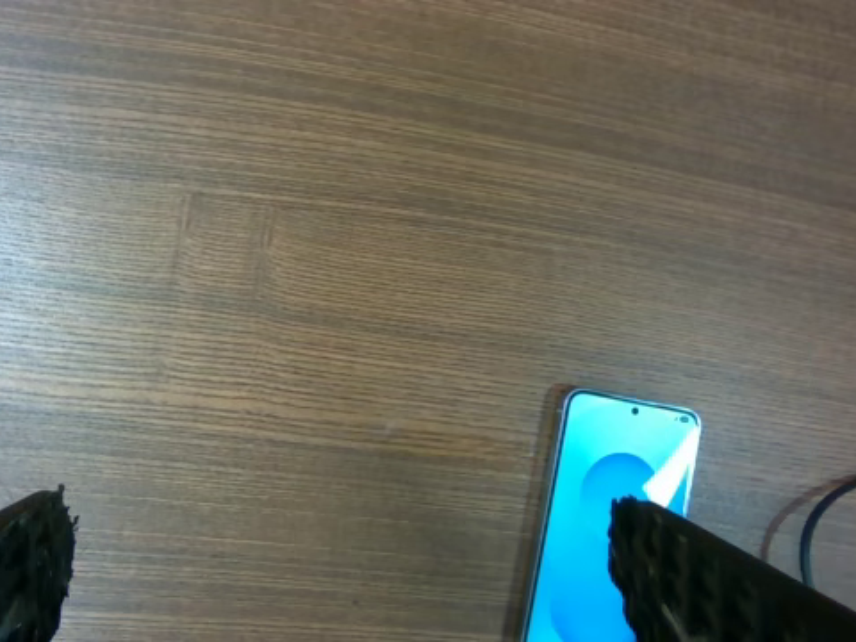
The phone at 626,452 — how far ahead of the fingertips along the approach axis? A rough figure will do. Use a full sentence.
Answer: Measured along the approach axis, the fingertips are short of the phone at 626,452 by 15 centimeters.
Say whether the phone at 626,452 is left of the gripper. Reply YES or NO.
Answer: NO
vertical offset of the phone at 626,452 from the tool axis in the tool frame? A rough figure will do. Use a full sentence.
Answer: The up/down move of the end effector in its own frame that lines it up with the phone at 626,452 is 10 centimeters down.
